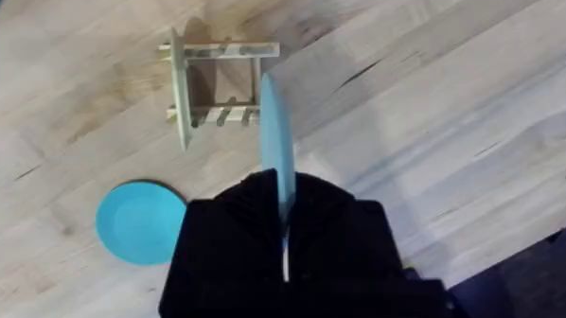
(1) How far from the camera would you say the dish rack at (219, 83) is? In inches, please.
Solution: Approx. 15.3 in.
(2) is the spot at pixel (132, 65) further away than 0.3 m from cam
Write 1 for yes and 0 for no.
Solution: 1
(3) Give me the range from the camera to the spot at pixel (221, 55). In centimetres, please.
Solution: Approx. 36.7 cm.
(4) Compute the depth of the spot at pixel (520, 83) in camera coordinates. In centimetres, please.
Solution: Approx. 42.1 cm.
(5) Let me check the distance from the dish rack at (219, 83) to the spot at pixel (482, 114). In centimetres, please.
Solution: Approx. 32.3 cm.
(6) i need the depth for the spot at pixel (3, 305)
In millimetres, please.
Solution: Approx. 454 mm.
